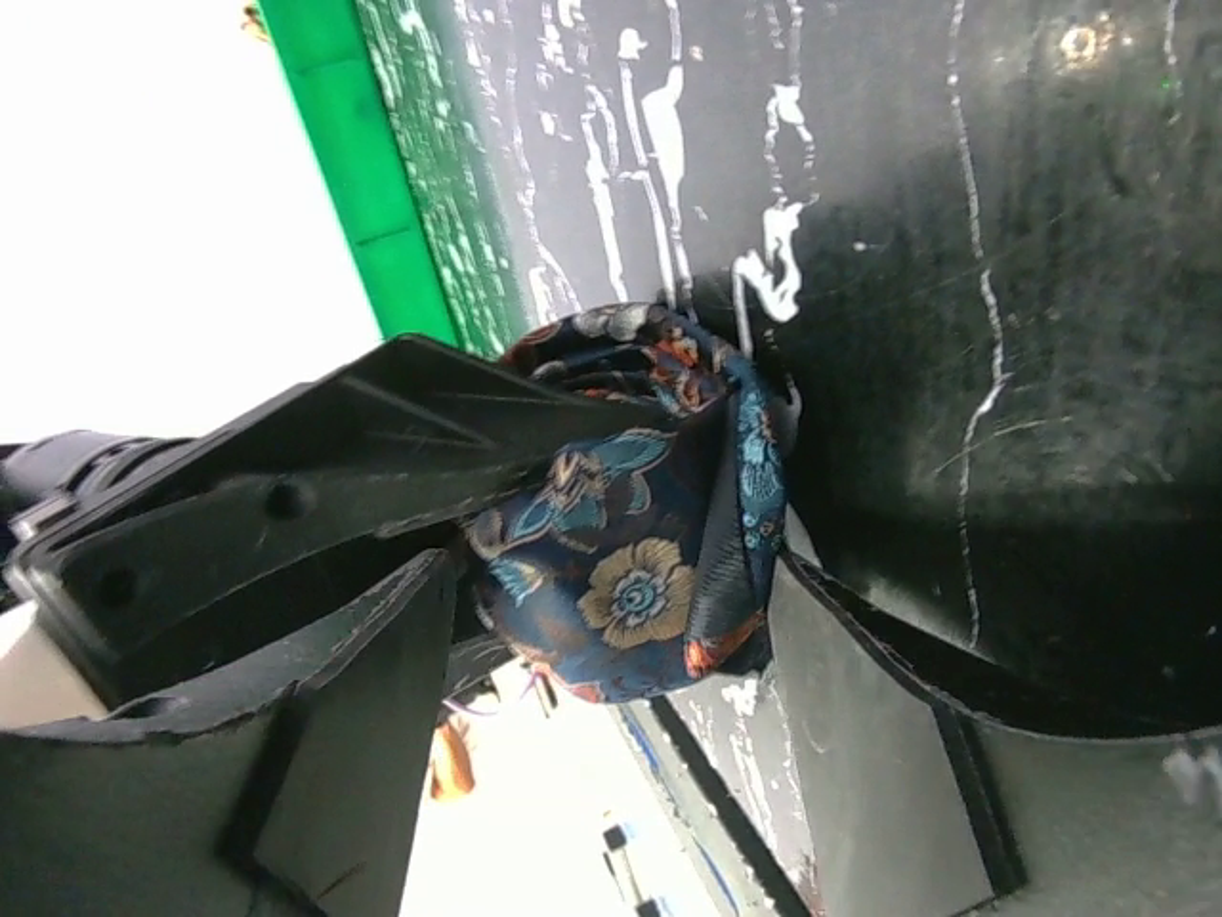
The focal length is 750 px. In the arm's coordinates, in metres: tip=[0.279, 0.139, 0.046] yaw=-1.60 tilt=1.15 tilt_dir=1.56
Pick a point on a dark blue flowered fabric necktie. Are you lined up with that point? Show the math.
Dark blue flowered fabric necktie: pixel (625, 572)
Spot straight below the gripper: (609, 564)
Error right in the image ≈ 0.002 m
Error up in the image ≈ -0.001 m
Image right, in the arm's axes = (cos(yaw), sin(yaw)) = (cos(-1.60), sin(-1.60)) = (-0.029, -1.000)
Image up, in the arm's axes = (-sin(yaw), cos(yaw)) = (1.000, -0.029)
Move = error right × image right + error up × image up = 0.002 × (-0.029, -1.000) + (-0.001) × (1.000, -0.029) = (-0.001, -0.002) m
Target = tip + move = (0.279, 0.139) + (-0.001, -0.002) = (0.278, 0.137) m
Distance to move = √((-0.001)² + (-0.002)²) = 0.002 m
Lined up (within 0.02 m)? 0.002 < 0.02, so yes
